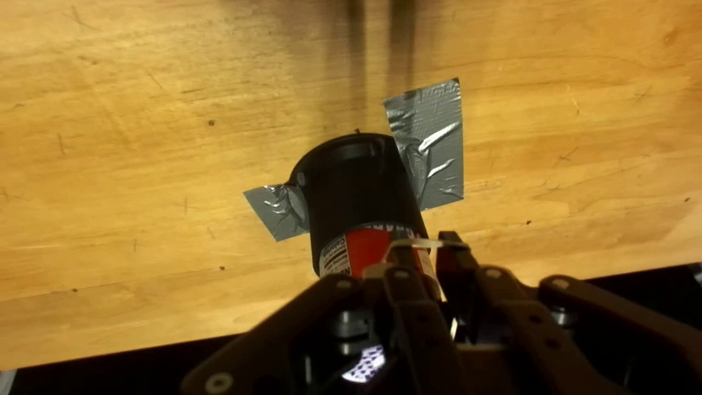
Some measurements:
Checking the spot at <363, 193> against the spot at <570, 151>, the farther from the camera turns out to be the spot at <570, 151>.
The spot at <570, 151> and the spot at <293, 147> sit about 8 in from each other.
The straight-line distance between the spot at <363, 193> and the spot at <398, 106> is 2 in.
